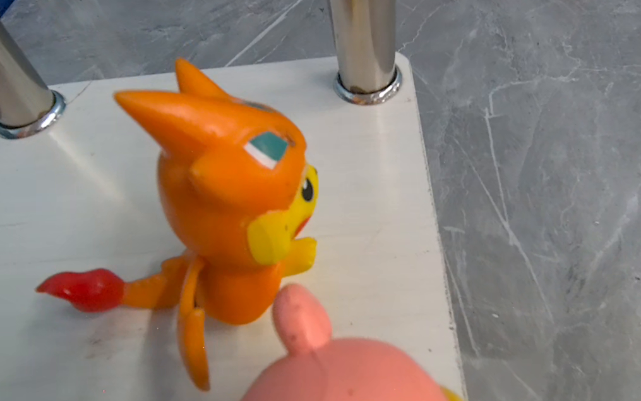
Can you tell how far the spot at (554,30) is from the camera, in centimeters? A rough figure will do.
31 cm.
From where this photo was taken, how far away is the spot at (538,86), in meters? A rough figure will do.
0.28 m.
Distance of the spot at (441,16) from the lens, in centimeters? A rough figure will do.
34 cm.
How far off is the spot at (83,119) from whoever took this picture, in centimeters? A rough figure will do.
21 cm.
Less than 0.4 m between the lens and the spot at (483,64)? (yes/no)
Yes.
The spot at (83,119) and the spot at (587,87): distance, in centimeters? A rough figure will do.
29 cm.
